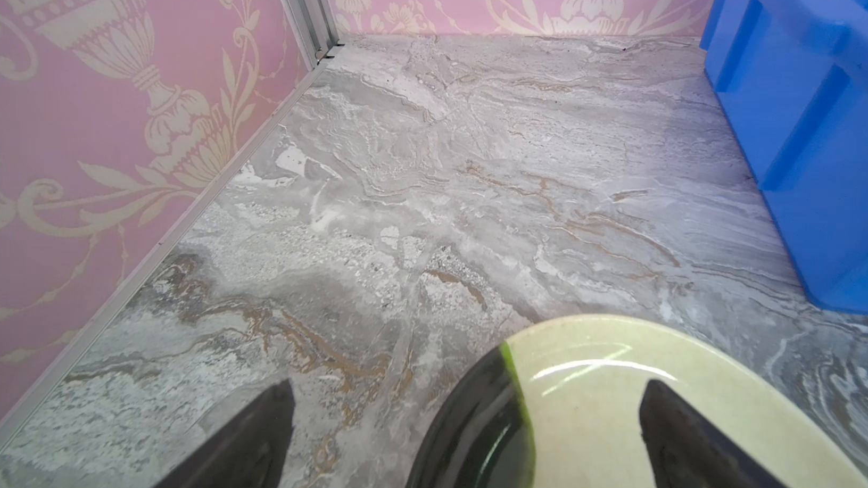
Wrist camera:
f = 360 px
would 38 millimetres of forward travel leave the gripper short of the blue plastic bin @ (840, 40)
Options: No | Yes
Yes

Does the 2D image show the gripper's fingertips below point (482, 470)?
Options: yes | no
no

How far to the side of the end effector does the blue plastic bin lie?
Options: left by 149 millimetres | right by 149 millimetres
right by 149 millimetres

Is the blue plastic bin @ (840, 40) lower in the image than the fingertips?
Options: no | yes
no

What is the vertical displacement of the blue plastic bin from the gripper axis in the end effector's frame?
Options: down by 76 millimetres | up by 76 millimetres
up by 76 millimetres

